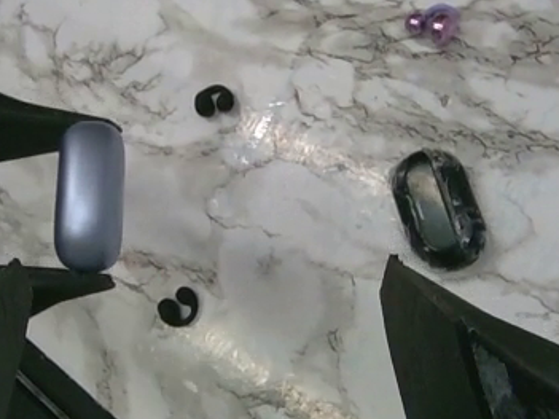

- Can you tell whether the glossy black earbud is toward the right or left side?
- Left
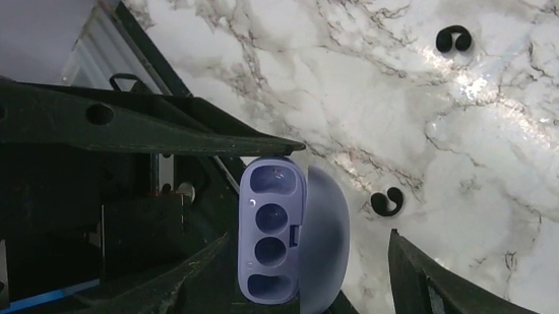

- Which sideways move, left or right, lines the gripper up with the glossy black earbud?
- Right
